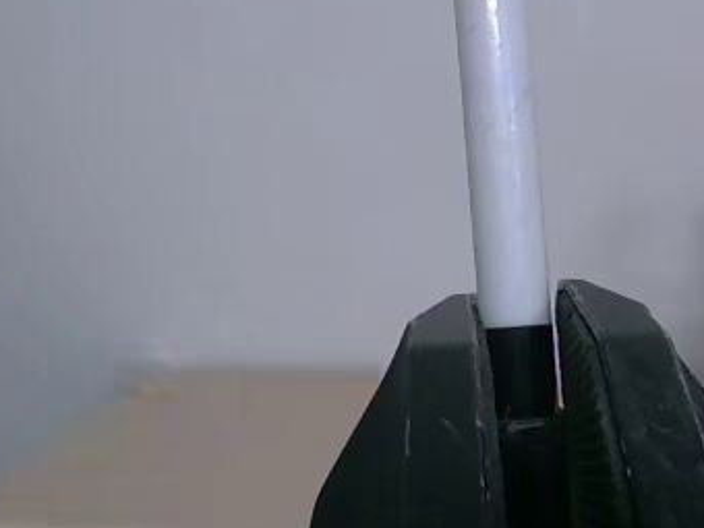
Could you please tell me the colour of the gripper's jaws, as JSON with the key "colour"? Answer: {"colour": "black"}
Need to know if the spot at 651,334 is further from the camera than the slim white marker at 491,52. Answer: No
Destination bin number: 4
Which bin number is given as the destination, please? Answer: The destination bin number is 4.
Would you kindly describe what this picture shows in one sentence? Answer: A black gripper holds a slim white cylinder with a black lower end, in front of a blurry tan surface and a plain greyish background.
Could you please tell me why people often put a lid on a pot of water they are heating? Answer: A lid traps heat, so the water boils sooner.
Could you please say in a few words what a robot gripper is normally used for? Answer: Grasping and holding objects.
